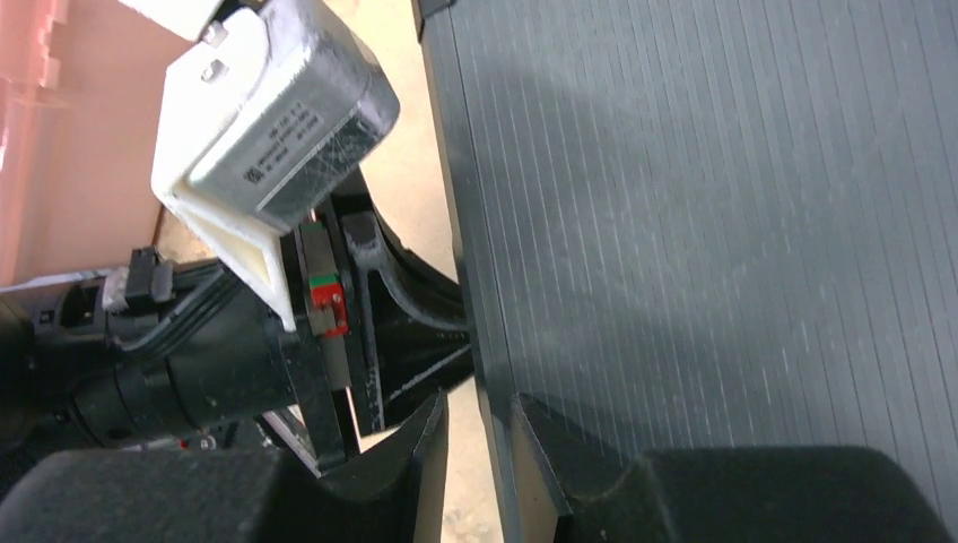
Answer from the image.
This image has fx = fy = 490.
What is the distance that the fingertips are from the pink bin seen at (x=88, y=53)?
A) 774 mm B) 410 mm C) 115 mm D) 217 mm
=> B)
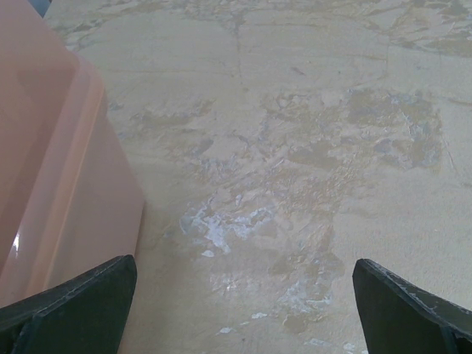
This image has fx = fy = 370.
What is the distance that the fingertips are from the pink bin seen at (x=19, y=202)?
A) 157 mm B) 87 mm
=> B)
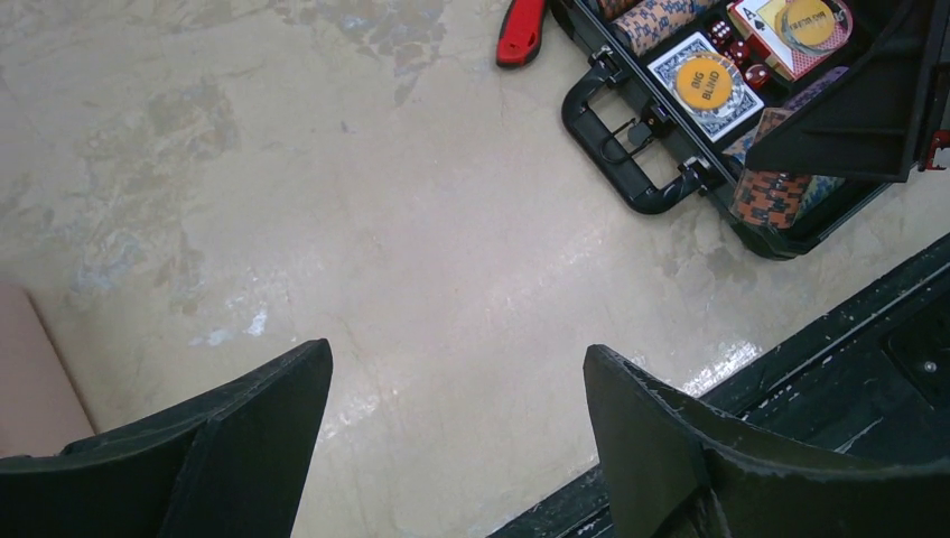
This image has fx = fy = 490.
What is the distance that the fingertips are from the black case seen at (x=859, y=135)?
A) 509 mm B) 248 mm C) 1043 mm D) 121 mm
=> B)
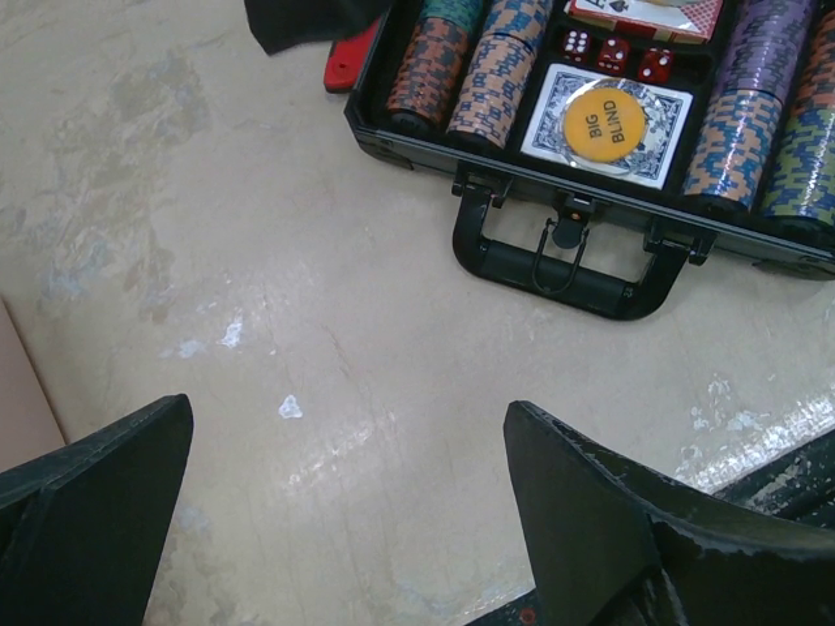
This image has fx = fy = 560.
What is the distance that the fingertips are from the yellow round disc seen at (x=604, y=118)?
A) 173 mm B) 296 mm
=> B)
